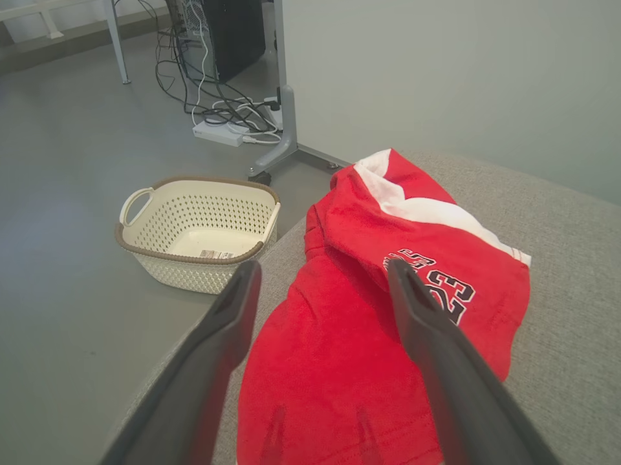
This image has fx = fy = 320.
Question: i need the depth for the spot at pixel (203, 334)
Round it.
Answer: 0.08 m

Question: Check the photo: how much farther is the spot at pixel (217, 143) than the spot at pixel (76, 416)? Round it.
Answer: 0.60 m

Question: Find the distance between the spot at pixel (58, 221) and the camera. Round it.
Answer: 0.85 m

Question: The spot at pixel (398, 232) — depth? Round it.
Answer: 0.24 m

Question: Give me the range from the camera to the spot at pixel (537, 35). Round it.
Answer: 0.48 m

Question: Let me know the depth of the spot at pixel (277, 140). Round it.
Answer: 1.11 m

